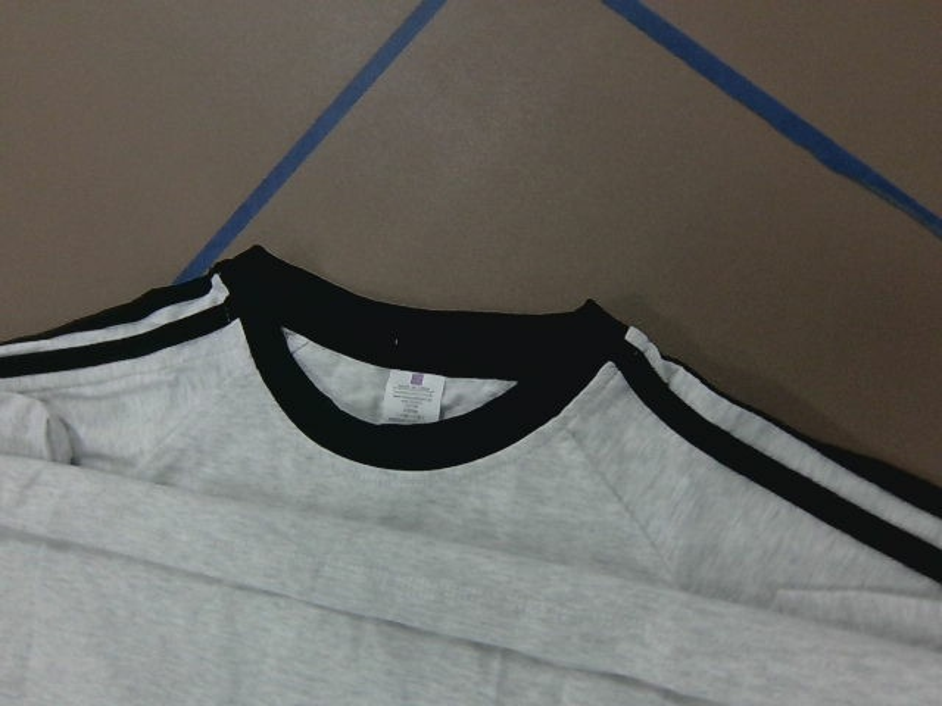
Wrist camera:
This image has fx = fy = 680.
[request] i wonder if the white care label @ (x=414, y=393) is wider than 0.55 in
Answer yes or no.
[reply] yes
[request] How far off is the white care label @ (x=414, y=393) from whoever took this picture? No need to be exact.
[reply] 12 in
